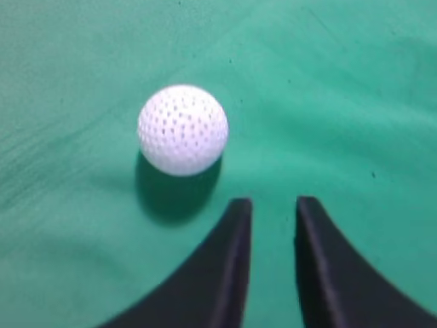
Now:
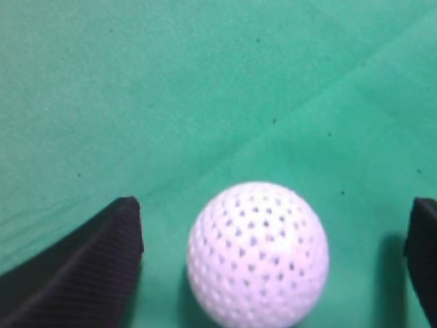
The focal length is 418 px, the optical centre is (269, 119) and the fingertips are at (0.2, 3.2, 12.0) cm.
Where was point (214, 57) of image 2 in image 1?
[150, 15]
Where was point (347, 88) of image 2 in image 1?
[240, 31]
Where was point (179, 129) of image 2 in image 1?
[129, 64]
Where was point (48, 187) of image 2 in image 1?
[39, 110]
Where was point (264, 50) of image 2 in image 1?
[184, 9]
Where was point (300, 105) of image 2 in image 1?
[210, 44]
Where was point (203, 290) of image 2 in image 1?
[147, 142]
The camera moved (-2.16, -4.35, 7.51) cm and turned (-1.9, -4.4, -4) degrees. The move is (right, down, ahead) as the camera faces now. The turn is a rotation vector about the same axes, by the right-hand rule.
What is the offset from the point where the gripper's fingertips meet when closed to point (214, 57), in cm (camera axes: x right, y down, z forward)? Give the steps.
Same point in image 1: (150, 15)
Lens distortion: small
With the camera's turn undone = (150, 15) rotated by (1.9, 4.4, 4) degrees = (191, -5)
Disparity in y = -5 − 57 = -62 px
Pixels from centre = -5 − 119 = -124 px
Depth = (focal length × move down − pixels from centre × move ahead) ÷ disparity = (418 × (-4.35) − (-124) × 7.51) ÷ (-62) = (-1818.3 − (-931.24)) ÷ (-62) = -887.06 ÷ (-62) = 14.3 cm
Right of the camera = (x − centre x) × depth ÷ focal length = (214 − 269) × 14.3 ÷ 418 = -1.9 cm
Down from the camera = (y − centre y) × depth ÷ focal length = (57 − 119) × 14.3 ÷ 418 = -2.1 cm
Offset = (right, down, depth) − fingertips = (-1.9, -2.1, 14.3) − (0.2, 3.2, 12.0) = (-2.1, -5.3, 2.3) cm
Between the fingers? no
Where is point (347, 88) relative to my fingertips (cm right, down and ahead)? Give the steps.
Same point in image 1: (240, 31)
Lens distortion: small
With the camera's turn undone = (240, 31) rotated by (1.9, 4.4, 4) degrees = (279, 16)
Disparity in y = 16 − 88 = -72 px
Pixels from centre = 16 − 119 = -103 px
Depth = (focal length × move down − pixels from centre × move ahead) ÷ disparity = (418 × (-4.35) − (-103) × 7.51) ÷ (-72) = (-1818.3 − (-773.53)) ÷ (-72) = -1044.77 ÷ (-72) = 14.5 cm
Right of the camera = (x − centre x) × depth ÷ focal length = (347 − 269) × 14.5 ÷ 418 = 2.7 cm
Down from the camera = (y − centre y) × depth ÷ focal length = (88 − 119) × 14.5 ÷ 418 = -1.1 cm
Offset = (right, down, depth) − fingertips = (2.7, -1.1, 14.5) − (0.2, 3.2, 12.0) = (2.5, -4.3, 2.5) cm
Between the fingers? no
